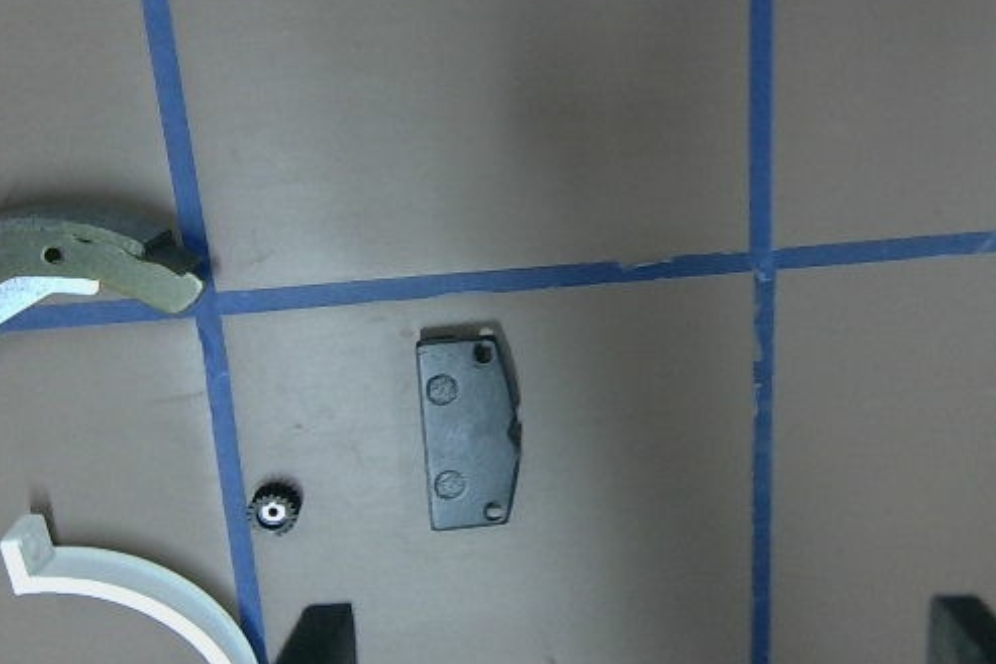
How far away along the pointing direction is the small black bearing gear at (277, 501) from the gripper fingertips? about 26 centimeters
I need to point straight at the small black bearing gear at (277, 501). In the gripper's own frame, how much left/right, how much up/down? 14 centimeters left and 7 centimeters down
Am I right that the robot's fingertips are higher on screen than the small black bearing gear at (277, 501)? no
